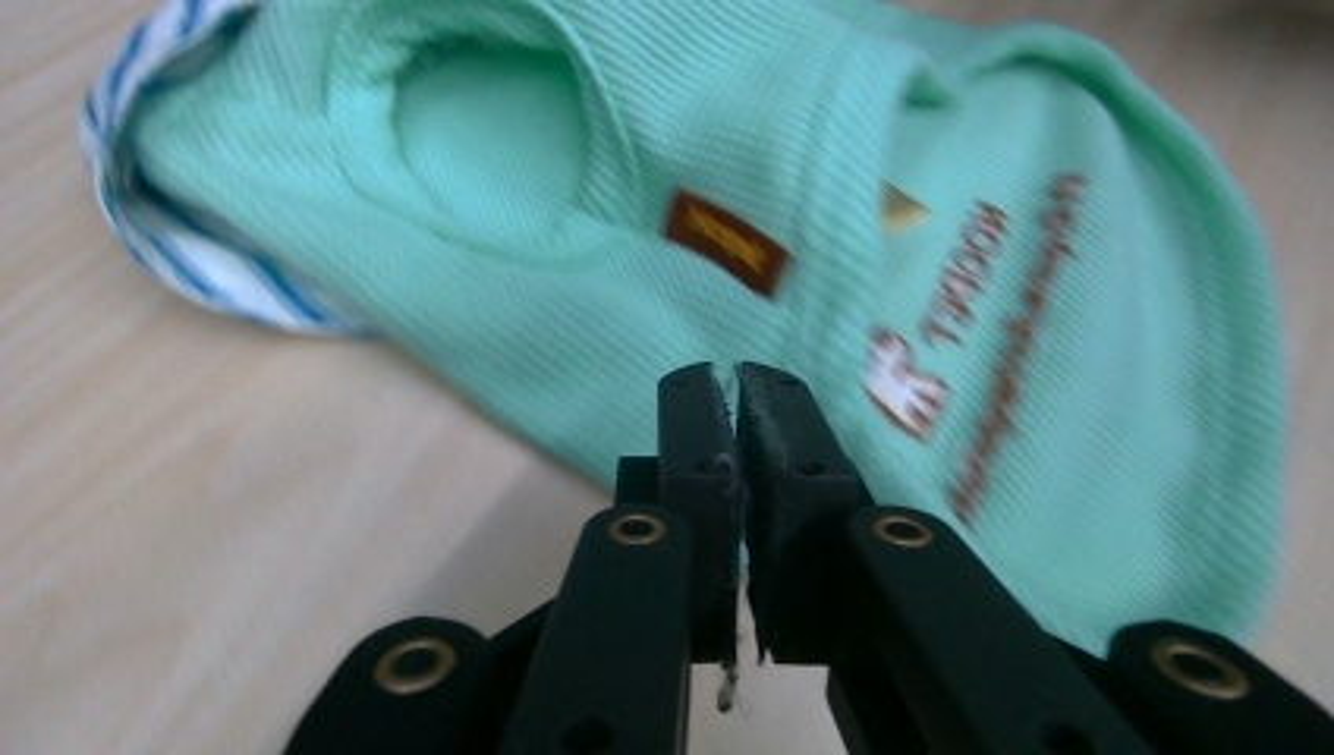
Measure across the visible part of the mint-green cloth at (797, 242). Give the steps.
Real span ≈ 25.2 cm
Edge pixels: (230, 48), (1281, 409)
Apparent span = √((1281 − 230)² + (409 − 48)²) = 1111 px
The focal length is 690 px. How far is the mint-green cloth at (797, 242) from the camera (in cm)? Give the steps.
Distance from the camera = focal length × real span / apparent span = 690 × 25.2 / 1111 = 15.7 cm
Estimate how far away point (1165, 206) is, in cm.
18.0
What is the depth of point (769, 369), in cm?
9.7
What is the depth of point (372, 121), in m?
0.154
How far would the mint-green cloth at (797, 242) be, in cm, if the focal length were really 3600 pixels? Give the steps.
Distance from the camera = focal length × real span / apparent span = 3600 × 25.2 / 1111 = 81.7 cm
